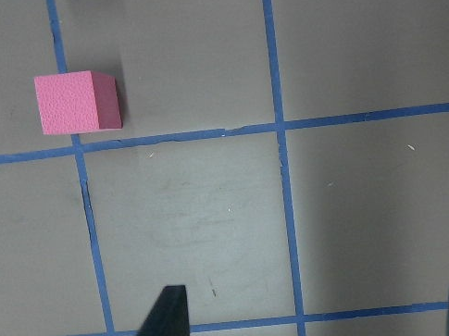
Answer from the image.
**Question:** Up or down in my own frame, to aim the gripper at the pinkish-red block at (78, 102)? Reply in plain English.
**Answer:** Shift up.

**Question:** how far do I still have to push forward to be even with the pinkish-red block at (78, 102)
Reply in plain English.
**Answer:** 299 millimeters ahead.

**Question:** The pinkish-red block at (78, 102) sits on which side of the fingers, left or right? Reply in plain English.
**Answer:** Easy: left.

